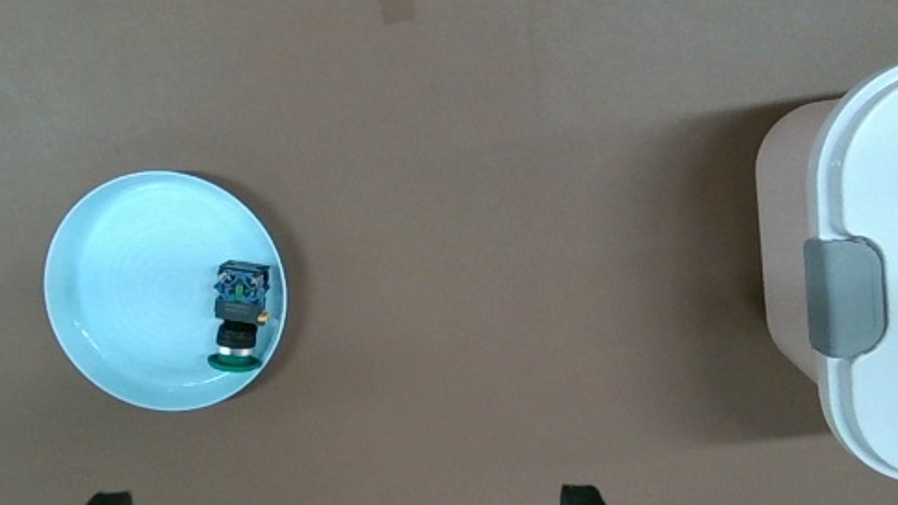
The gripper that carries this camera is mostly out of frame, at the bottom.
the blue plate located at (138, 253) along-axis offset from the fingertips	15.2 inches
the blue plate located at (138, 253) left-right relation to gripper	Left
